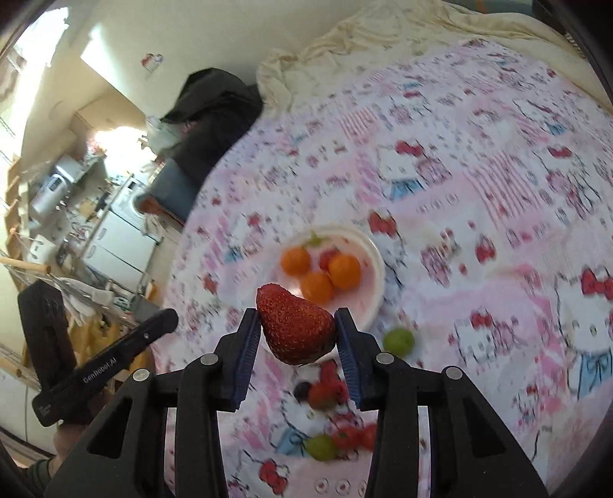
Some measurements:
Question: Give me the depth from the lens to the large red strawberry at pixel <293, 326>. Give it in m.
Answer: 0.10 m

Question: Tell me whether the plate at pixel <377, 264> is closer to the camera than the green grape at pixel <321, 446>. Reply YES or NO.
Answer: NO

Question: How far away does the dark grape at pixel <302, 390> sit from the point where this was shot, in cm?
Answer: 24 cm

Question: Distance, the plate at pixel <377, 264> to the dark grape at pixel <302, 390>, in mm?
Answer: 171 mm

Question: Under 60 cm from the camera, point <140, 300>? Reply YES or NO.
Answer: NO

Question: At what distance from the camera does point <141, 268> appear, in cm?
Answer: 226 cm

